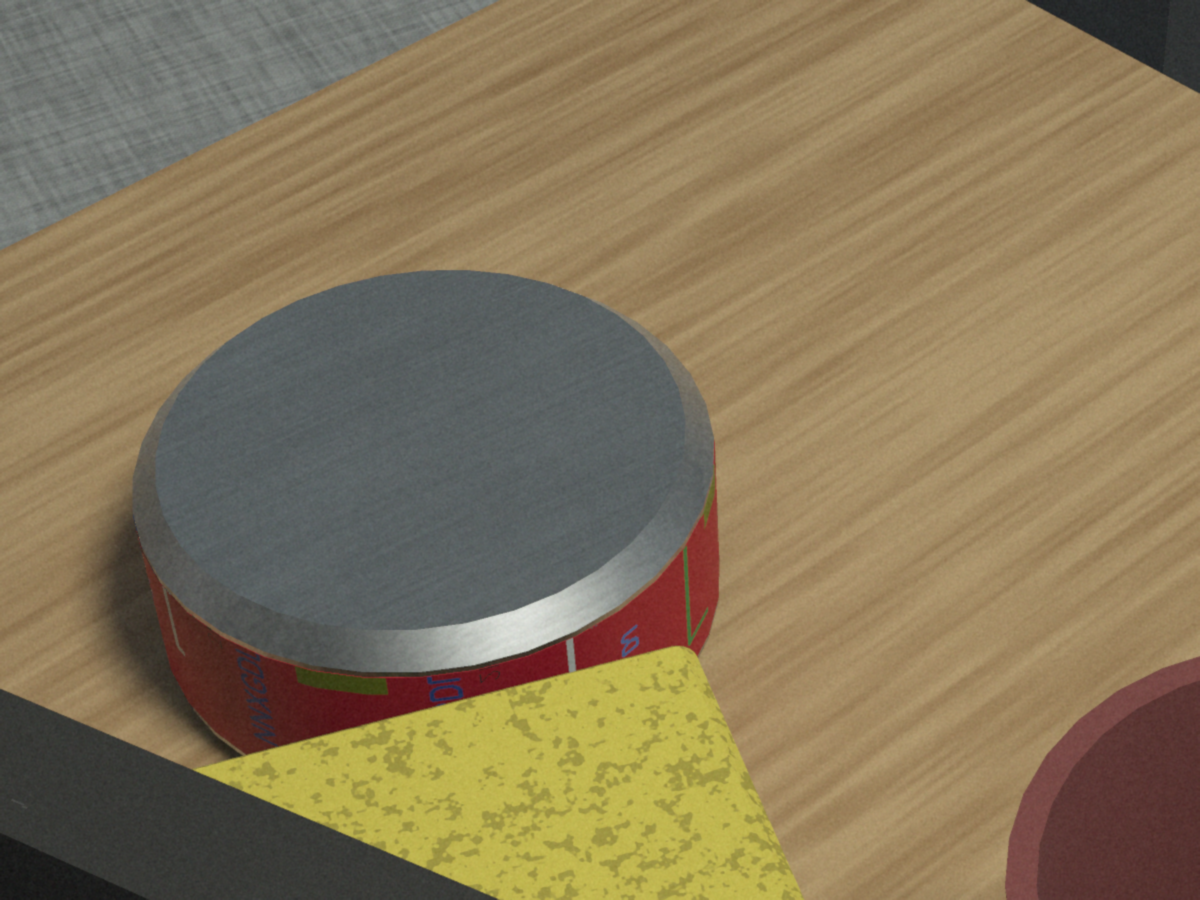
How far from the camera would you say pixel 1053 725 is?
0.38m

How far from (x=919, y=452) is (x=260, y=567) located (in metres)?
0.12

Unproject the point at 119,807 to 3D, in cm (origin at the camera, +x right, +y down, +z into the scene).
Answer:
(-4.1, 3.0, 22.6)

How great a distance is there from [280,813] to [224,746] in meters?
0.17

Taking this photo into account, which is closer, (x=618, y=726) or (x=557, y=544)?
(x=618, y=726)

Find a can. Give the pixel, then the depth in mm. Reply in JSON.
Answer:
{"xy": [423, 503], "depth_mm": 375}

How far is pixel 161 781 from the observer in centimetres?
22.8

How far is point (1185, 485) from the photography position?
419 mm

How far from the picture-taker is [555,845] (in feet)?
1.08

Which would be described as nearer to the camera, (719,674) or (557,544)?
(557,544)

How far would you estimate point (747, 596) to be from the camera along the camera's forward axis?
40.7cm

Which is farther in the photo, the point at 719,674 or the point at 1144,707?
the point at 719,674

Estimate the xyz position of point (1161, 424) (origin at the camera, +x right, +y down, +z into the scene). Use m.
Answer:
(0.091, -0.004, 0.429)

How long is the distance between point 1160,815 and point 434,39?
0.28 m

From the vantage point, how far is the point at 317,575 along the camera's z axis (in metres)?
0.37

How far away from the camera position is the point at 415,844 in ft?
1.09

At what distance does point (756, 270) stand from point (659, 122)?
0.158 ft

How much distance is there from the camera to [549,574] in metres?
0.36
